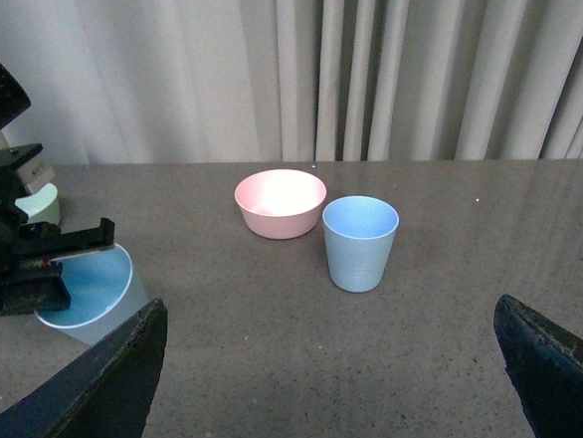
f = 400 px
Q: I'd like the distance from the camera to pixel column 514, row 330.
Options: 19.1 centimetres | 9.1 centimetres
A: 9.1 centimetres
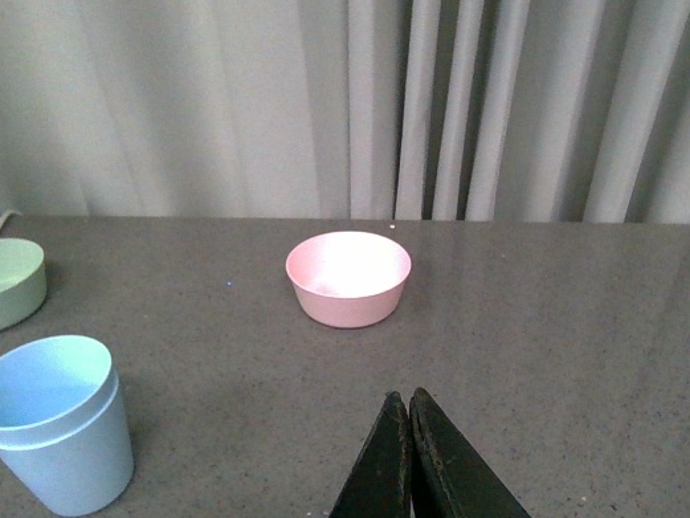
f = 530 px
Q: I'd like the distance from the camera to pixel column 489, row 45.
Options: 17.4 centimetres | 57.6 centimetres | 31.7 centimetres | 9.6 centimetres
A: 57.6 centimetres
